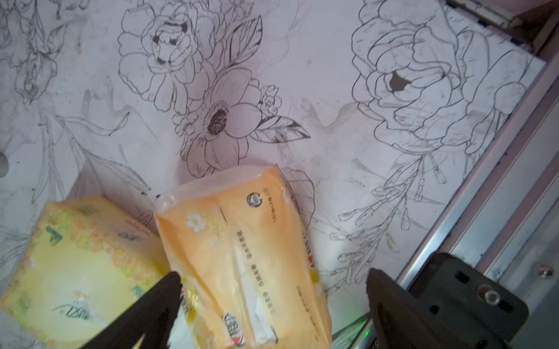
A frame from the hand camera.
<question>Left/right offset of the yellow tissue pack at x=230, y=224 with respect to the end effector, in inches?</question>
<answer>Left 1.3 in.</answer>
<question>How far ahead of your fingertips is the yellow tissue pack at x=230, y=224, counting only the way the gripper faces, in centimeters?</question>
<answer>4.7 cm.</answer>
